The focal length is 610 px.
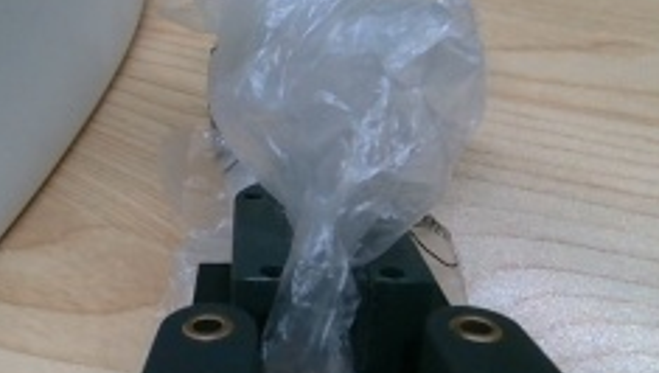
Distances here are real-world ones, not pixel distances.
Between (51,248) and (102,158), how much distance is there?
2.9 cm

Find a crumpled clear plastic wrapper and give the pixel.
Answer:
(337,116)

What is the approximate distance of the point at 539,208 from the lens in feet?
0.47

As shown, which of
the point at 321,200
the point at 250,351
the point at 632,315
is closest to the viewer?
the point at 250,351

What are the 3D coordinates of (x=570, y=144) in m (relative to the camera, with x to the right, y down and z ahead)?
(0.056, -0.010, 0.152)

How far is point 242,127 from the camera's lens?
0.11 meters

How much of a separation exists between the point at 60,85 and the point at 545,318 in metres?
0.13

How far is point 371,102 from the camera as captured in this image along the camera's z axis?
9.6 centimetres

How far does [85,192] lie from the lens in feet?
0.52

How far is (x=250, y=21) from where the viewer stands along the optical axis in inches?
4.43

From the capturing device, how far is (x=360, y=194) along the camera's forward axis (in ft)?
0.30

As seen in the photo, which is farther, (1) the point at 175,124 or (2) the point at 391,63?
(1) the point at 175,124

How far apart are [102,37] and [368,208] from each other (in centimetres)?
10.8

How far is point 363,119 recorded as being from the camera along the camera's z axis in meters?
0.10

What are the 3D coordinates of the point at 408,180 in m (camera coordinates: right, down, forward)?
(0.012, -0.001, 0.095)

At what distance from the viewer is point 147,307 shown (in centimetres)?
14.0

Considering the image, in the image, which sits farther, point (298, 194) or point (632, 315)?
point (632, 315)

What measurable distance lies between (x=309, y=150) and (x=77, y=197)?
0.295 feet
